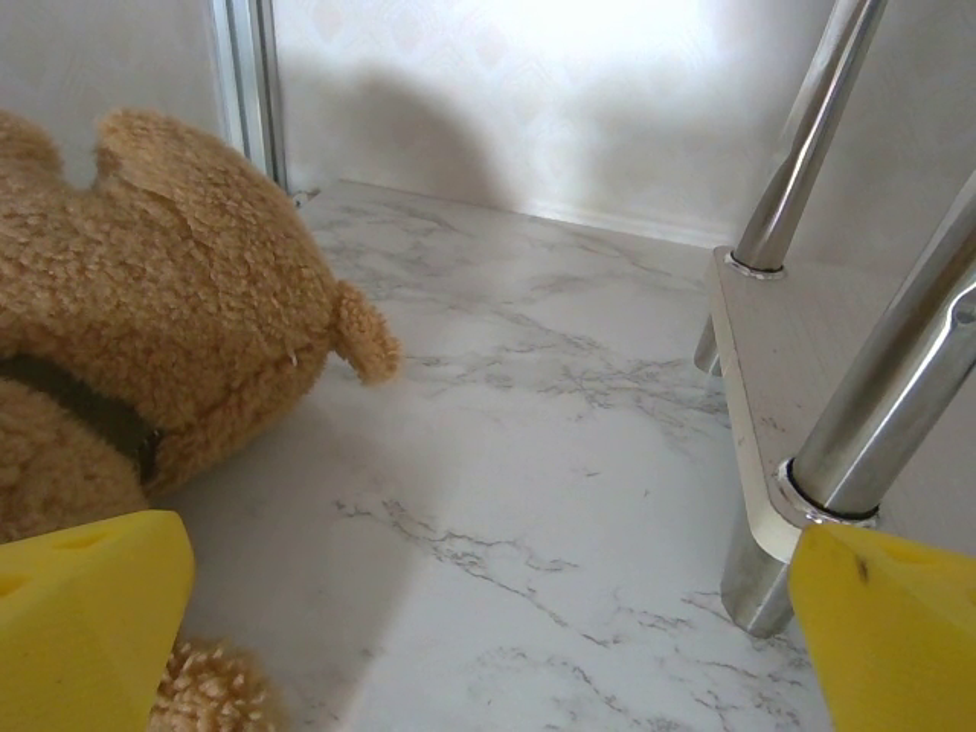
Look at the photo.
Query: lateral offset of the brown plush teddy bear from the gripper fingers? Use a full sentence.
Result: Relative to the jaws, the side-to-side position of the brown plush teddy bear is 9.9 centimeters to the left.
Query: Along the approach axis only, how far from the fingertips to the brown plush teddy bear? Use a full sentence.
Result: The forward offset of the brown plush teddy bear from the gripper's fingertips along the gripper's pointing direction is 9.9 centimeters.
